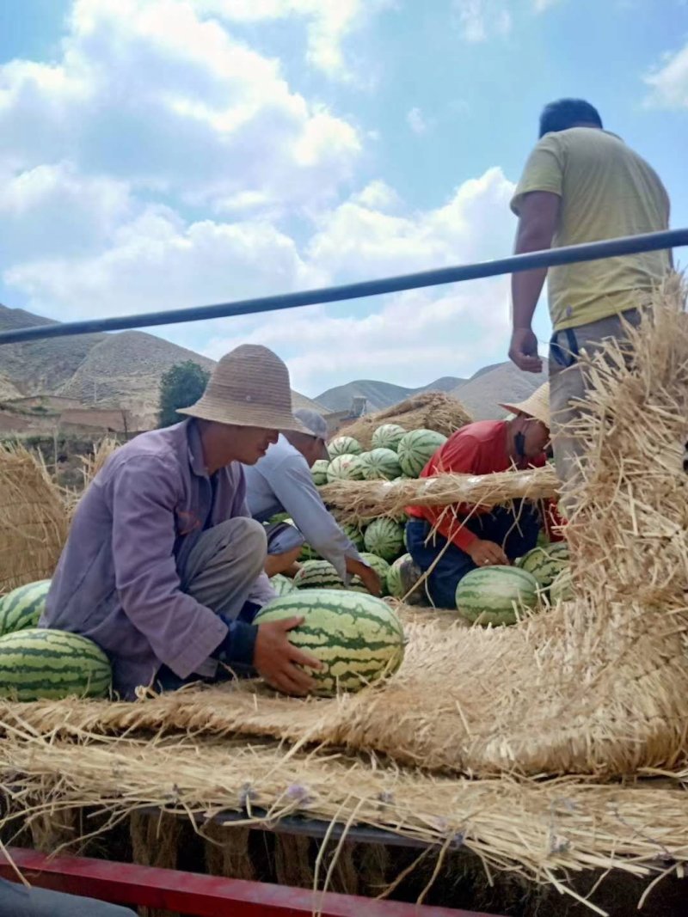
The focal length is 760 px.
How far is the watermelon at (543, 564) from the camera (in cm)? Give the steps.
Opposite edges: (565, 542), (533, 576)
Actual size ≈ 29.0 cm
Size in the image = √((565 - 533)² + (576 - 542)²) = 47 px
Distance from the camera = focal length · actual size / size in the image = 760 · 29.0 / 47 = 468.9 cm
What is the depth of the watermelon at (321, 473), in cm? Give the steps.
Opposite edges: (320, 459), (318, 486)
Actual size ≈ 26.6 cm
Size in the image = √((320 - 318)² + (486 - 459)²) = 27 px
Distance from the camera = focal length · actual size / size in the image = 760 · 26.6 / 27 = 748.7 cm
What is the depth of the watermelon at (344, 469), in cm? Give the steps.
Opposite edges: (327, 468), (362, 468)
Actual size ≈ 33.8 cm
Size in the image = 362 - 327 = 35 px
Distance from the camera = focal length · actual size / size in the image = 760 · 33.8 / 35 = 733.9 cm
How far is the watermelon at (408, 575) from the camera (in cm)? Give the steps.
Opposite edges: (407, 553), (407, 603)
Actual size ≈ 35.6 cm
Size in the image = 603 - 553 = 50 px
Distance from the camera = focal length · actual size / size in the image = 760 · 35.6 / 50 = 541.1 cm
